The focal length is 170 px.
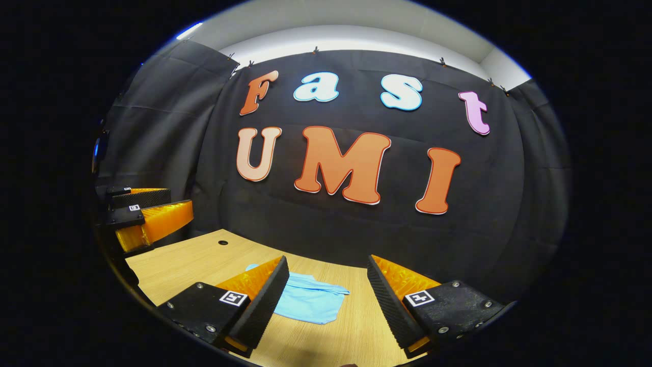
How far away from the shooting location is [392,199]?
578mm

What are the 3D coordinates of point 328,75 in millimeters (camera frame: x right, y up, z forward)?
(8, 595, 592)

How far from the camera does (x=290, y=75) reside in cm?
64.1

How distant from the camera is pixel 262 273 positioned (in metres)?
0.108

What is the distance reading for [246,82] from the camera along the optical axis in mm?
728

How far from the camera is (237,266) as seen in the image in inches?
19.62

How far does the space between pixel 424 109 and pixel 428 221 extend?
0.516 m

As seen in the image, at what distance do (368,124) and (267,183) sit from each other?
517 millimetres

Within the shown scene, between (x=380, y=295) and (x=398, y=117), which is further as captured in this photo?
(x=398, y=117)

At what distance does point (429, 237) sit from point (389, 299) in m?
0.632

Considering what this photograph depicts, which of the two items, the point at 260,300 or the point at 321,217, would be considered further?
the point at 321,217

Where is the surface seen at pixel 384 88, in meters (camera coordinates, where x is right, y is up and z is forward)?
(0.242, 0.475, 0.536)

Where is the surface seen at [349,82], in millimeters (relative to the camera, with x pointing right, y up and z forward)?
(98, 527, 573)

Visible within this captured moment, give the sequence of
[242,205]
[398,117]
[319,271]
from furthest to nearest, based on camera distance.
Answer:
[242,205] > [319,271] > [398,117]

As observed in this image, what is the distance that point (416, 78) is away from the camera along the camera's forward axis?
0.487 m

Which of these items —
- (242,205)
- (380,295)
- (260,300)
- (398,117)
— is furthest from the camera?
(242,205)

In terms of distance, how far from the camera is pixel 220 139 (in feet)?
2.445

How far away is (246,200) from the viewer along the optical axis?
74.3 cm

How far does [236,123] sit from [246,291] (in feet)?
3.080

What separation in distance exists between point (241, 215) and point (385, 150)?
2.495 ft

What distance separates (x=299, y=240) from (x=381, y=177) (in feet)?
1.536

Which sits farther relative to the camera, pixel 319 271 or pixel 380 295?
pixel 319 271

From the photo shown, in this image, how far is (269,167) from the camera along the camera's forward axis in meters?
0.694
